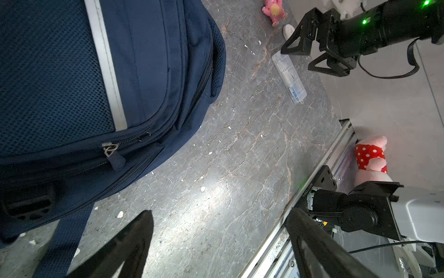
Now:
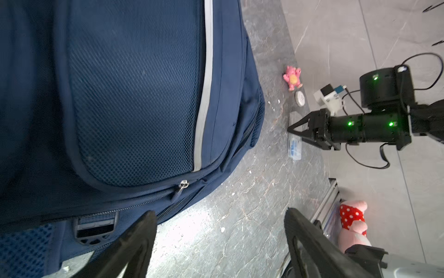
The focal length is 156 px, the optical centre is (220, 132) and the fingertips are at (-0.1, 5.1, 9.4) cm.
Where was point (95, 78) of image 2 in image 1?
out of view
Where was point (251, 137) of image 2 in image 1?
[211, 85]
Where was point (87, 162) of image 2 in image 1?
out of view
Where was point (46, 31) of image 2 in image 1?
out of view
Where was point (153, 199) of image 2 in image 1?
[84, 169]
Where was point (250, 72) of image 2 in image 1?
[193, 5]
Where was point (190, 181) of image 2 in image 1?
[120, 142]
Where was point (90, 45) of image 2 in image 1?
out of view
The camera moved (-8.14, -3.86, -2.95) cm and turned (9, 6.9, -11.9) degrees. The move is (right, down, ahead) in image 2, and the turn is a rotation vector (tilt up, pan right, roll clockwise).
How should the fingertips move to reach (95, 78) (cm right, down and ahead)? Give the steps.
In image 1: out of view, so can't triangulate
Depth by eye: about 9.8 cm
Right of the camera: about -8.0 cm
Down from the camera: about -3.2 cm
From the fingertips = (right, down, depth) - fingertips = (-8.0, -3.2, 9.8) - (-0.1, 5.1, 9.4) = (-7.9, -8.3, 0.4) cm
Between the fingers? no
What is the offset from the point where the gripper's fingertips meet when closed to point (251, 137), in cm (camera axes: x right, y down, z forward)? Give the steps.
In image 1: (211, 85)
Lens distortion: small
Without the rotation = (211, 85) rotated by (-9, -6.9, 11.9) degrees = (200, 108)
Disparity in x = 200 - 251 = -51 px
Pixels from centre = 200 - 220 = -20 px
Depth = (focal length * move right - pixels from centre * move ahead) / disparity = (156 * (-8.14) - (-20) * (-2.95)) / (-51) = (-1269.84 - 59) / (-51) = -1328.84 / (-51) = 26.1 cm
Right of the camera = (x - centre x) * depth / focal length = (251 - 220) * 26.1 / 156 = 5.2 cm
Down from the camera = (y - centre y) * depth / focal length = (137 - 132) * 26.1 / 156 = 0.8 cm
From the fingertips = (right, down, depth) - fingertips = (5.2, 0.8, 26.1) - (-0.1, 5.1, 9.4) = (5.3, -4.3, 16.7) cm
Between the fingers? no
